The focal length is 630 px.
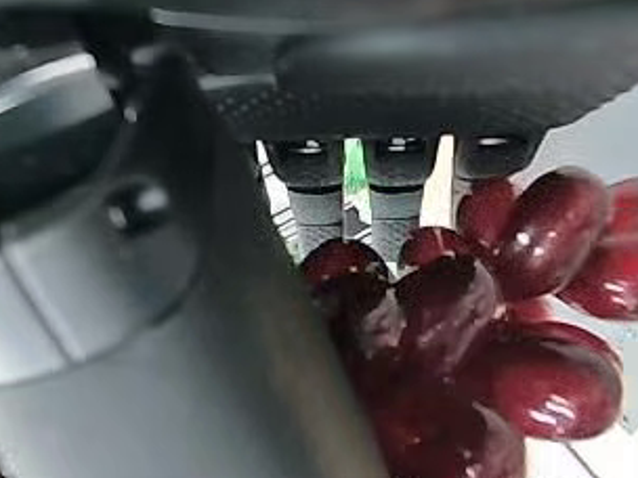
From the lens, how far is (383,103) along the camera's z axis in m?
0.082

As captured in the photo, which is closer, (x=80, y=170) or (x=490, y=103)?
(x=80, y=170)

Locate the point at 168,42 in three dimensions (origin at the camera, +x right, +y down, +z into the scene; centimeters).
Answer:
(-1.4, -1.8, 6.4)

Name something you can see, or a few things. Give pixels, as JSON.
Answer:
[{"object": "grapes", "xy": [492, 328]}]

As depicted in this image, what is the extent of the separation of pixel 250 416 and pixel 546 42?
0.149 ft

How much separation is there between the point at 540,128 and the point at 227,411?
6.3 centimetres

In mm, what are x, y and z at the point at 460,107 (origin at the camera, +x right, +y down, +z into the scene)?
(18, -17, 85)

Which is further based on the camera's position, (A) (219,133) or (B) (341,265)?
(B) (341,265)

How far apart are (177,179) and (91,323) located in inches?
0.59

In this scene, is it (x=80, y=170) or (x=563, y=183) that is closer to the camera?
(x=80, y=170)

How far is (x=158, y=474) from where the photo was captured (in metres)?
0.057

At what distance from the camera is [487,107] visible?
8.5 cm

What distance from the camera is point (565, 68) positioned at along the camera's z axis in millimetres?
68

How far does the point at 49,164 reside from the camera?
0.057 metres

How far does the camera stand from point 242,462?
0.060m

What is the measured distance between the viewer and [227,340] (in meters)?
0.059

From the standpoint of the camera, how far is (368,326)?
10.3 cm
